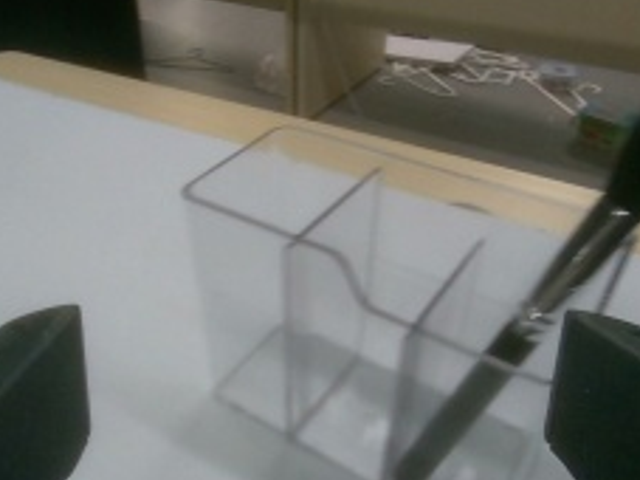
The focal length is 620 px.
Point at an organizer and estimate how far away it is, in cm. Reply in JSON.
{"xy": [331, 331], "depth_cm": 19.5}
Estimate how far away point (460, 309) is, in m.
0.210
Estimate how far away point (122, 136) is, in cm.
45.8
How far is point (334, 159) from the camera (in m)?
0.229
